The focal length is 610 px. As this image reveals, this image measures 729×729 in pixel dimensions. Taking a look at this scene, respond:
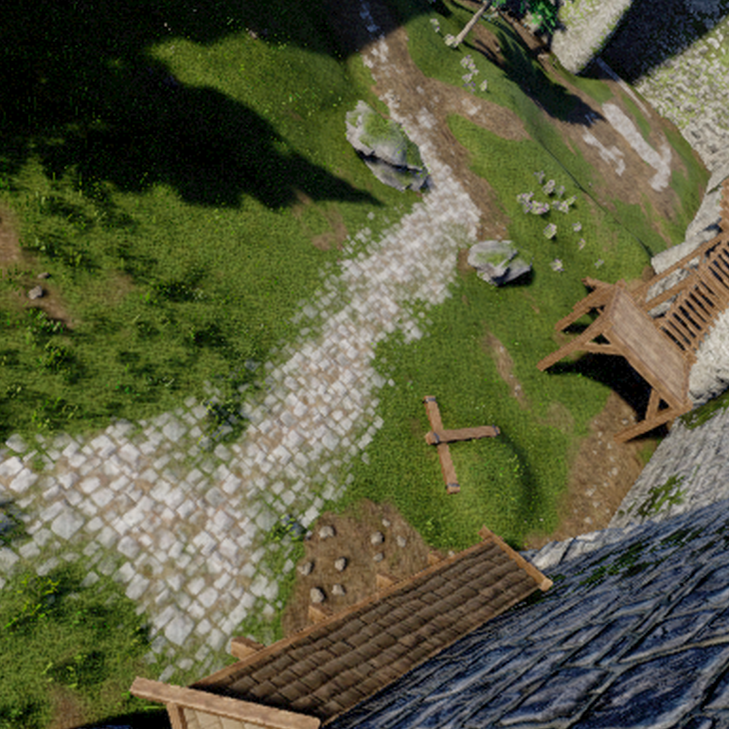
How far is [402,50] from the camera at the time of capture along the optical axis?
27.9 metres

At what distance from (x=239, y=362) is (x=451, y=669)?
9845mm

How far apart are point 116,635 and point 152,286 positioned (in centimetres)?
759

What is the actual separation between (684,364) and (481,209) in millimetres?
10328

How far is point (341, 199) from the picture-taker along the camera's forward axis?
20561 mm

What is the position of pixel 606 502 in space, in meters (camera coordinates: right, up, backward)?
(8.01, -4.52, -19.89)

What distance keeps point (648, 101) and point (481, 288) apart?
3767cm

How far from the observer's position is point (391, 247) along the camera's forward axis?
20.9 metres

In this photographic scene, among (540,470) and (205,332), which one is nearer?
(205,332)

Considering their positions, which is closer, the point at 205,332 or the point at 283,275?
the point at 205,332

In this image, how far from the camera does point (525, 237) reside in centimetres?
2674

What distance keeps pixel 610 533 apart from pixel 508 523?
19.8 feet

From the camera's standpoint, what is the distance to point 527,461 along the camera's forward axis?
62.8 feet

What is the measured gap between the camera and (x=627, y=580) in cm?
699

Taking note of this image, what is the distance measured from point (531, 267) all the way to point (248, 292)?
14153mm

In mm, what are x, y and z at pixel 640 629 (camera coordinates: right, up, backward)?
(2229, -2121, -4883)

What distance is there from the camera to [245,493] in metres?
13.4

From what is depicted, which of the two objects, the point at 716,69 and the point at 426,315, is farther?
the point at 716,69

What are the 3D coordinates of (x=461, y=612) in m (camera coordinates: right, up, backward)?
(1.31, -3.30, -8.22)

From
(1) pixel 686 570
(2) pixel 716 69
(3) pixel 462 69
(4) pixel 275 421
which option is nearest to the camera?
(1) pixel 686 570

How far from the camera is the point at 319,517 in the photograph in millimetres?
14149

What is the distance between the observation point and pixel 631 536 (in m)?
10.4

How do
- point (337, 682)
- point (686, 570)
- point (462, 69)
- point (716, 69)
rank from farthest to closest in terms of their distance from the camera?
point (716, 69) → point (462, 69) → point (337, 682) → point (686, 570)
